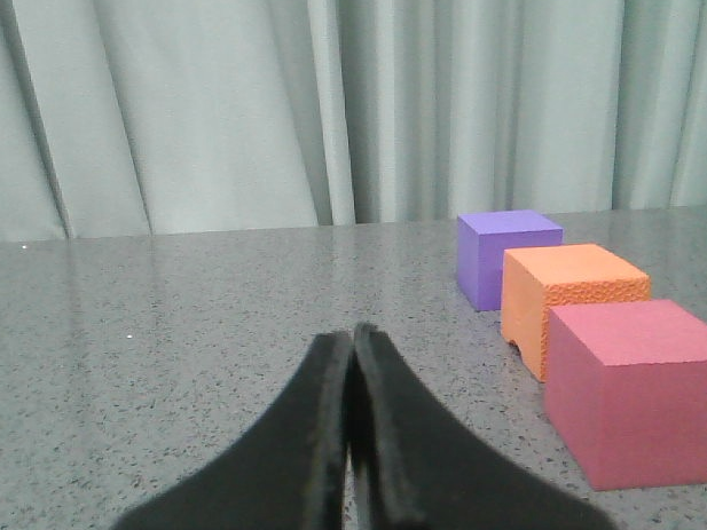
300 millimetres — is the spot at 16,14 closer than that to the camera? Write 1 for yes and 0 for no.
0
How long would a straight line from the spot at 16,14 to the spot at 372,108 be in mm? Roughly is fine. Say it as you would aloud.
Three hundred eighty-three millimetres
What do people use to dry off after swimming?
A towel.
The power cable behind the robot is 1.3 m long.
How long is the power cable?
The power cable is 1.3 m long.
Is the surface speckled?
Yes, it is.
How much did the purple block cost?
The photo doesn't show what the purple block cost.
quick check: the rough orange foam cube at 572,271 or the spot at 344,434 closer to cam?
The spot at 344,434
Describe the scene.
Three colored blocks, one purple, one orange and one reddish-pink, sit in a row on the right side of a speckled gray surface. Pale curtain-like fabric hangs behind it. Dark gripper fingers reach in from the bottom of the view.
